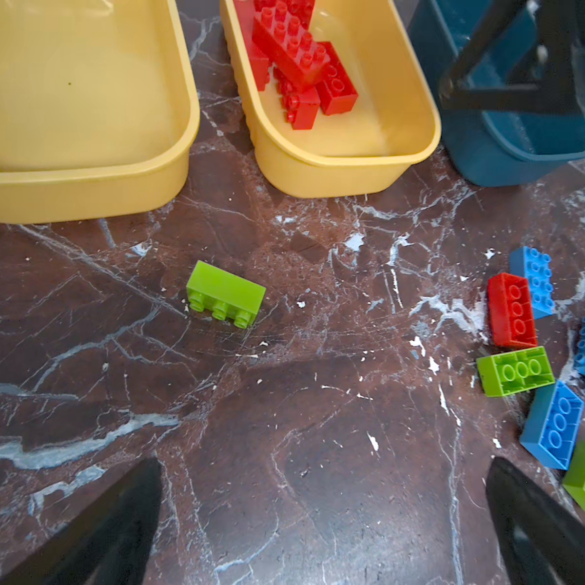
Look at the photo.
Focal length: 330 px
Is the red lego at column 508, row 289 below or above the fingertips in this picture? above
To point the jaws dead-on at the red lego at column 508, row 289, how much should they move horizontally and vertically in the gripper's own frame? right 18.1 cm, down 5.3 cm
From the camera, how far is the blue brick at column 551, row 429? 28.6 cm
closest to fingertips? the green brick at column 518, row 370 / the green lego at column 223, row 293 the green lego
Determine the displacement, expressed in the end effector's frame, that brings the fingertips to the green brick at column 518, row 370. right 17.7 cm, down 10.4 cm, forward 16.9 cm
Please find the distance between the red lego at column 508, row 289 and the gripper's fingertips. 29.0 cm
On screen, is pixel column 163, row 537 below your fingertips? yes
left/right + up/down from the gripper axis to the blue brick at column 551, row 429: right 20.0 cm, down 14.2 cm
